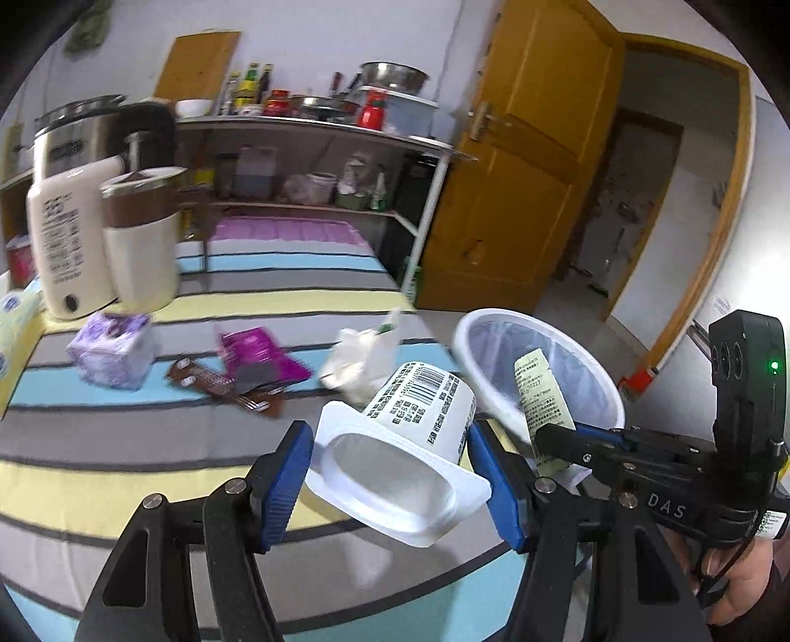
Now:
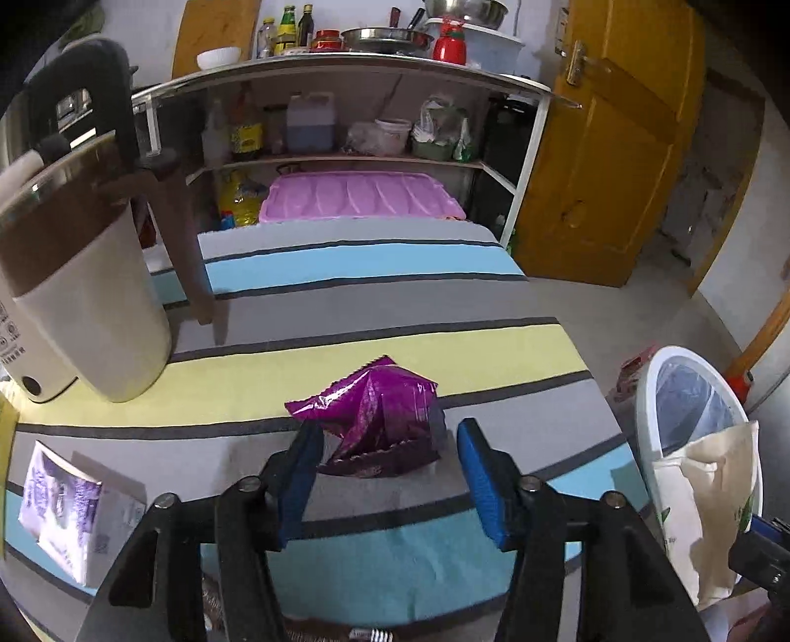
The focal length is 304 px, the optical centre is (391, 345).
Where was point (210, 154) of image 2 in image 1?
hidden
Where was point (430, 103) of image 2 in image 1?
[353, 160]
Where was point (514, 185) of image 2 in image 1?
[417, 230]
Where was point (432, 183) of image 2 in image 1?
[349, 229]
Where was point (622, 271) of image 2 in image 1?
[526, 303]
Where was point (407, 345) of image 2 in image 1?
[304, 293]
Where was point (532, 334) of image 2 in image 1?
[378, 294]
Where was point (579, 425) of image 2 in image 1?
[400, 330]
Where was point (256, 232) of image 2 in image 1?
[224, 244]
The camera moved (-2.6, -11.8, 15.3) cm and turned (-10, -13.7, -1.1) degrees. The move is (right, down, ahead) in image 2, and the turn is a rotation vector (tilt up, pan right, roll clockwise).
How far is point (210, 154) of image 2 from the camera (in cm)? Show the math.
In image 1: hidden, so can't triangulate
Estimated depth ~ 72.7 cm
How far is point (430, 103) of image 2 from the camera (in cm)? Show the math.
In image 1: (353, 160)
Lens distortion: too large to triangulate
Estimated depth ~ 67.5 cm
